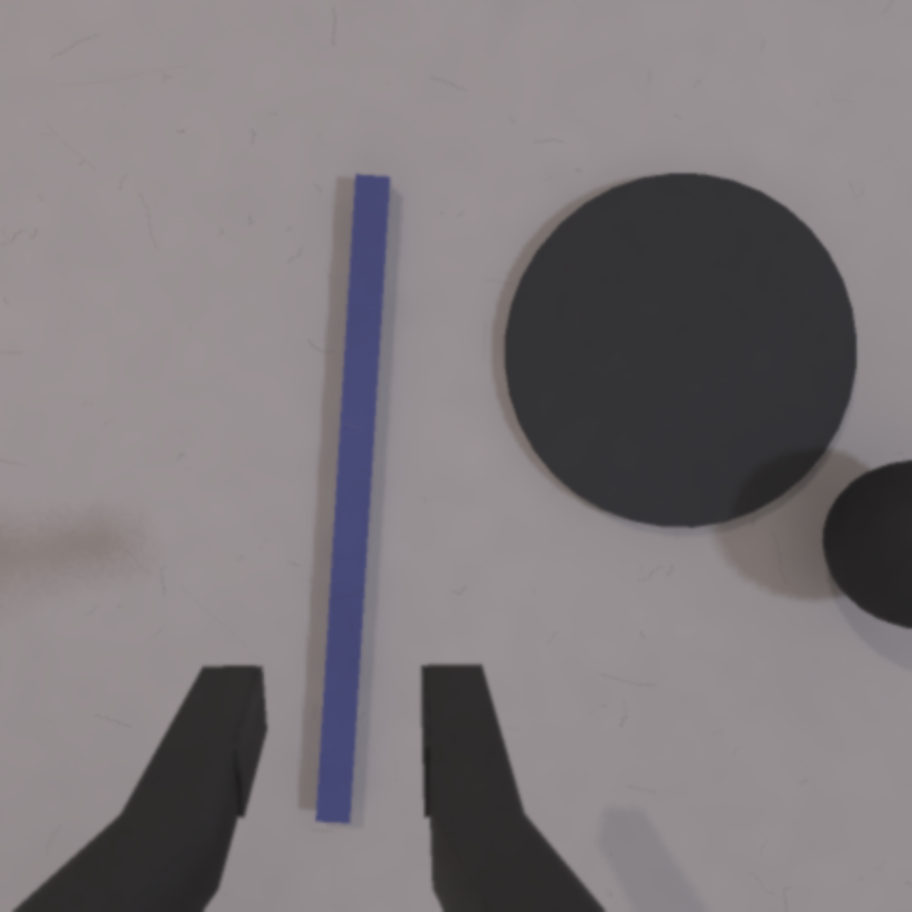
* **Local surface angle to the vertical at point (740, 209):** 90°
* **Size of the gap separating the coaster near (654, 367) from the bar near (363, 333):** 3.1 centimeters
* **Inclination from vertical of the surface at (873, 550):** 29°
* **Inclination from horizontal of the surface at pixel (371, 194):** 0°
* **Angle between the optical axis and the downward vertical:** 6°
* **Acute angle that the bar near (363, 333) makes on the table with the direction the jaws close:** 86°
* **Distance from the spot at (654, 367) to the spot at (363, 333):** 7.1 centimeters
